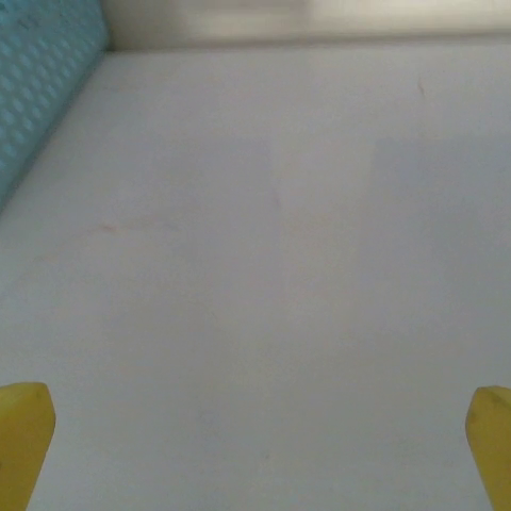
**Distance between end-effector fingertips and the light blue basket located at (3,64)?
A) 301 mm B) 189 mm**
A

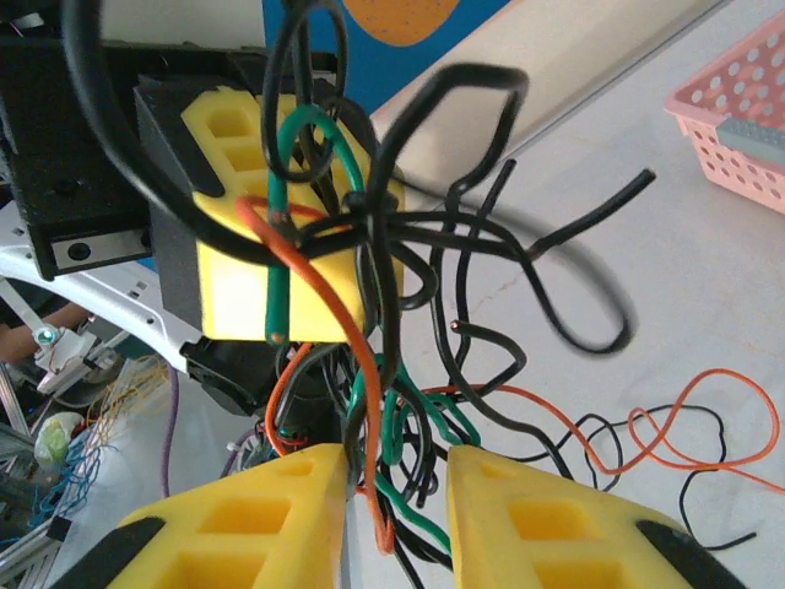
**Distance between end-effector fingertips and the pink basket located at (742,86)?
A) 412 mm B) 636 mm**
A

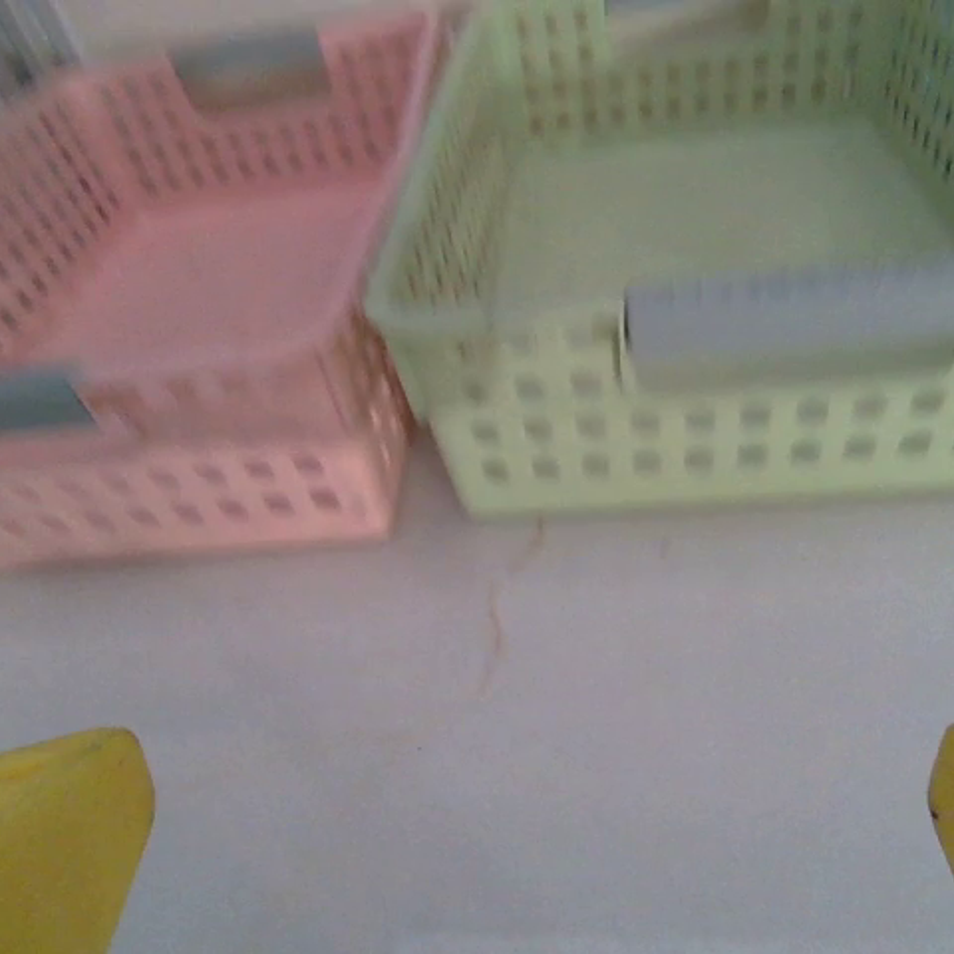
**Distance between end-effector fingertips and the pale green basket located at (925,150)?
A) 1669 mm B) 770 mm C) 355 mm**
C

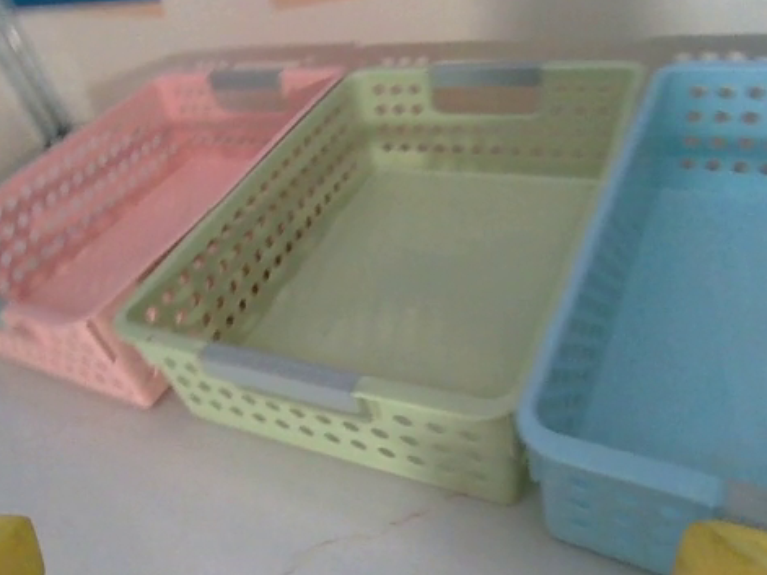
**Distance between end-effector fingertips and the light blue basket located at (699,390)?
A) 138 mm B) 270 mm**
B

